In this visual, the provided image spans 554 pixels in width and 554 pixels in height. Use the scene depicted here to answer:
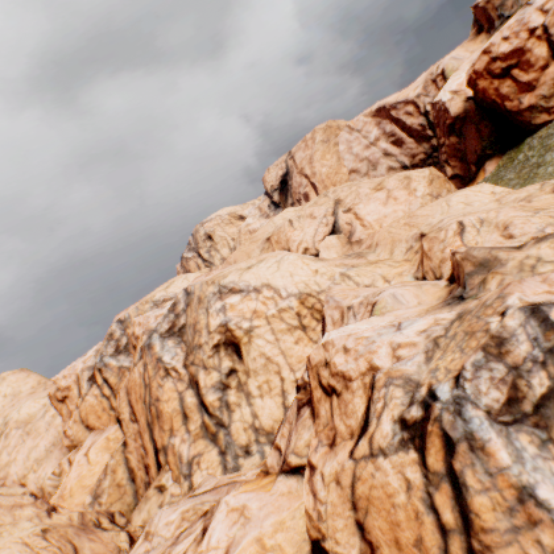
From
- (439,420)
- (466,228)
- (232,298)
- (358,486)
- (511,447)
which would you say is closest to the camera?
(511,447)

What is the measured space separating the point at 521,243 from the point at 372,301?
8.49 m

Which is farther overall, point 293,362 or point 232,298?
point 232,298

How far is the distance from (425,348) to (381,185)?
113 feet

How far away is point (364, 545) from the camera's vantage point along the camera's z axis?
1154 centimetres

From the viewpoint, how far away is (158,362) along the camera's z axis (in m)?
32.3

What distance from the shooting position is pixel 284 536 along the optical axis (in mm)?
16036

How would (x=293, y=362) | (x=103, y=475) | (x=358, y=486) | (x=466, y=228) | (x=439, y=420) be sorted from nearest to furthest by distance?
(x=439, y=420)
(x=358, y=486)
(x=466, y=228)
(x=293, y=362)
(x=103, y=475)

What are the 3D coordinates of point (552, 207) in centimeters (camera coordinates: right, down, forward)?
(1515, -381, 2177)

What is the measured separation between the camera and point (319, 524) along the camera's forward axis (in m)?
12.8

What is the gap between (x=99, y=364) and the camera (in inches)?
1802

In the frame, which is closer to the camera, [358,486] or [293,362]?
[358,486]

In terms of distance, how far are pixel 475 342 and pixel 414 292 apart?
42.5 feet

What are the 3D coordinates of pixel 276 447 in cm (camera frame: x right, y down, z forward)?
(7, 774, 2083)

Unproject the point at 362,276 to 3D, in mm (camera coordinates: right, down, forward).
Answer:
(5984, -157, 29224)

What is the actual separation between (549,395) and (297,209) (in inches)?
1943

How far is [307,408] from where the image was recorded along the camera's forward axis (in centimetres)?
1848

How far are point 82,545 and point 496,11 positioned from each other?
71.9 metres

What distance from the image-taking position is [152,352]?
33.2m

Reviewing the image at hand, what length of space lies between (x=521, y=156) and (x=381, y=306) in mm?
30245

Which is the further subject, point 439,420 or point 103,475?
point 103,475

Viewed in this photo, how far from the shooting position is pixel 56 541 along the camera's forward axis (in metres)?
20.1

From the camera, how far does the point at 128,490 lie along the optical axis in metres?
37.0
